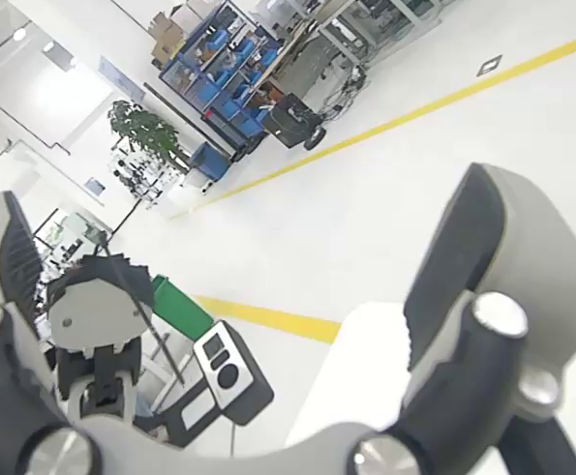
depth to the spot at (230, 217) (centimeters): 433.6
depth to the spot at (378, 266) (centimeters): 206.9
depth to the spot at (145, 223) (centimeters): 636.2
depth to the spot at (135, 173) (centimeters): 608.4
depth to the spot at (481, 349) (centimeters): 7.1
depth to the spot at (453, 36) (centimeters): 299.6
